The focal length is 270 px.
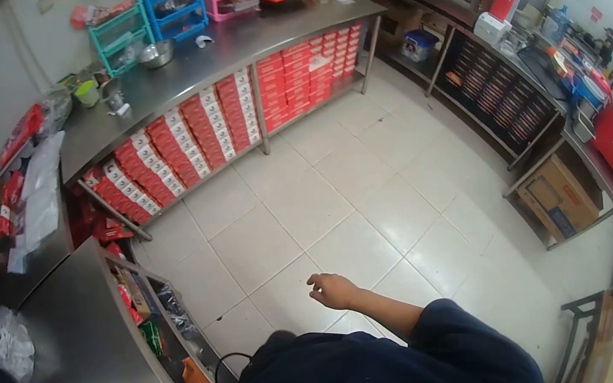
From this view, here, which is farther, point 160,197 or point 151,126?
point 160,197

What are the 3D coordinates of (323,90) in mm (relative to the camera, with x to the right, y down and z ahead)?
(111, -669, 1672)

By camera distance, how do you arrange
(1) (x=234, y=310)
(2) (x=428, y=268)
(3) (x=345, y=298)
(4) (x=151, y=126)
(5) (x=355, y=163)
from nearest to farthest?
(3) (x=345, y=298)
(4) (x=151, y=126)
(1) (x=234, y=310)
(2) (x=428, y=268)
(5) (x=355, y=163)

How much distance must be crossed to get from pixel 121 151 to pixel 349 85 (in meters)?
1.645

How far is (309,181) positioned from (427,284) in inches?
37.83

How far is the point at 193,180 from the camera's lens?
1.405m

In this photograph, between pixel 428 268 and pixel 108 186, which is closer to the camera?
pixel 108 186

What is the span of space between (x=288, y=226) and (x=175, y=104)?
0.884 metres

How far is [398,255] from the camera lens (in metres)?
1.447

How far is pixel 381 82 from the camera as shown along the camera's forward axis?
210.9 cm

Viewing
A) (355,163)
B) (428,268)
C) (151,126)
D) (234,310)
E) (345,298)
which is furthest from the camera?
(355,163)

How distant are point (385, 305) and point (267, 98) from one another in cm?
124.5

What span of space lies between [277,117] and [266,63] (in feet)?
1.327

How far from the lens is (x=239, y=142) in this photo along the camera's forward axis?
4.823ft

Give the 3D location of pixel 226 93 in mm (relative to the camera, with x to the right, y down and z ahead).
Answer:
(-382, -461, 1154)

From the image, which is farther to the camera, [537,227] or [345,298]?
[537,227]

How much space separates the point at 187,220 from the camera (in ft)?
4.793

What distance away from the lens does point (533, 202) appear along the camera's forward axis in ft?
4.347

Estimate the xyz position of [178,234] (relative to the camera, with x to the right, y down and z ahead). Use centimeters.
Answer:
(-75.7, 25.5, 143.2)

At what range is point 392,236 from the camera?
1488 mm

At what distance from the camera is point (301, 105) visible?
1606 millimetres

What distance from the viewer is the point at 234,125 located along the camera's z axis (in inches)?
52.09

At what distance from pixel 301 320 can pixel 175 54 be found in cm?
158.4
